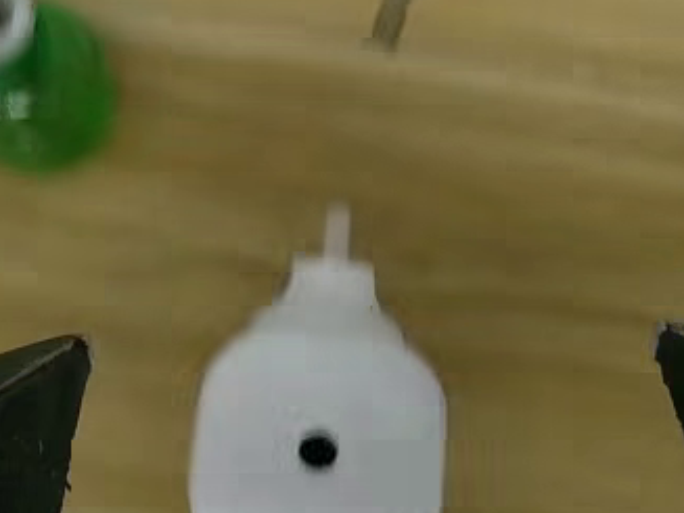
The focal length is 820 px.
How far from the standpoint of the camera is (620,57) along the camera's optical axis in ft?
0.847

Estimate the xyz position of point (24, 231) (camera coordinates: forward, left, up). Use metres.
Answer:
(0.218, 0.086, 0.007)

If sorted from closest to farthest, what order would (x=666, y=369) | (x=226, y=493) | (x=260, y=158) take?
(x=666, y=369), (x=226, y=493), (x=260, y=158)

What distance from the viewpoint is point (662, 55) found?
260 mm

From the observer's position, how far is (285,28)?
247 millimetres

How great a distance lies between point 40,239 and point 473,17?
14.5 cm

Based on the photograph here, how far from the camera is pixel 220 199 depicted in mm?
228

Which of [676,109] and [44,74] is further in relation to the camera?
[676,109]

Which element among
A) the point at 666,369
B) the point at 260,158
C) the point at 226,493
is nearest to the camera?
the point at 666,369

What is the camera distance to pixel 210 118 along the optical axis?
0.771ft

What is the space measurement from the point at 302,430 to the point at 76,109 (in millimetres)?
99

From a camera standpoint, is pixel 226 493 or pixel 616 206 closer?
pixel 226 493

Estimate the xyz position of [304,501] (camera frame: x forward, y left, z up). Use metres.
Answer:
(0.167, 0.008, -0.050)

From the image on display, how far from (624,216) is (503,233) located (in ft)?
0.123

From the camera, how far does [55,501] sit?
0.089 metres

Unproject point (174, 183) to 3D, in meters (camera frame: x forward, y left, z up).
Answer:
(0.227, 0.047, 0.020)

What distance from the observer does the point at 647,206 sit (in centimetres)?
24.4

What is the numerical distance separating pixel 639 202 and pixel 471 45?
0.225 feet

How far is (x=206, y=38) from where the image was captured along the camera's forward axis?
0.243 metres

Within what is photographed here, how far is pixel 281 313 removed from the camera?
0.607ft

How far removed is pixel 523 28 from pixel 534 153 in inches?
1.67

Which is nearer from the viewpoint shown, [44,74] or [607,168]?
[44,74]
